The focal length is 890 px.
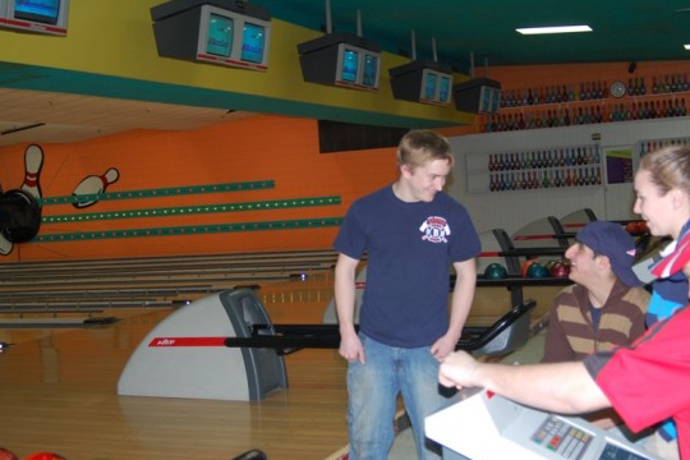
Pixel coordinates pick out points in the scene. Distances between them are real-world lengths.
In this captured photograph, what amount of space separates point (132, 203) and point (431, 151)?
44.3ft

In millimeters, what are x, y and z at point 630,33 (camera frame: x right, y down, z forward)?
(2973, -2042, 9260)

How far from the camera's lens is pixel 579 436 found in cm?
171

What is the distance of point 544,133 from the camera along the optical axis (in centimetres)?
1229

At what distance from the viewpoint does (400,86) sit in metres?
8.94

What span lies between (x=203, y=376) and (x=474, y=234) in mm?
2453

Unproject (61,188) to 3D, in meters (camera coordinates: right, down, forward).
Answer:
(-5.21, -0.77, 16.58)

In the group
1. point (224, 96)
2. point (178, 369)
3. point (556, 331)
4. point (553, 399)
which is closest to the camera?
point (553, 399)

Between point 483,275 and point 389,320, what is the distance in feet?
13.3

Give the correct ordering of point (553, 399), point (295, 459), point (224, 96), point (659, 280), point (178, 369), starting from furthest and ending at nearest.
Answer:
point (224, 96)
point (178, 369)
point (295, 459)
point (659, 280)
point (553, 399)

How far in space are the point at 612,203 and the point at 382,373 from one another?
9.73 m

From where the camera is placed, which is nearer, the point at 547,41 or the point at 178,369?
the point at 178,369

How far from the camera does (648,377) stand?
4.25ft

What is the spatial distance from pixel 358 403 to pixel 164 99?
400cm

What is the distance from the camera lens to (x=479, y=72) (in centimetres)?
1248

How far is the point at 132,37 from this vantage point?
552 cm

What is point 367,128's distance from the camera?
43.2 feet

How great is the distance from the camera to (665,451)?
80.5 inches

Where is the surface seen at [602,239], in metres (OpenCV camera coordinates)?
(0.77, 0.03, 2.67)

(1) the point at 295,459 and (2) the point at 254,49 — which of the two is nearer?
(1) the point at 295,459

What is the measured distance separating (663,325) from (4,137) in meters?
15.5

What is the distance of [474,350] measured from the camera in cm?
425

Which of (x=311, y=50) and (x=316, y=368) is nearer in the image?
(x=316, y=368)
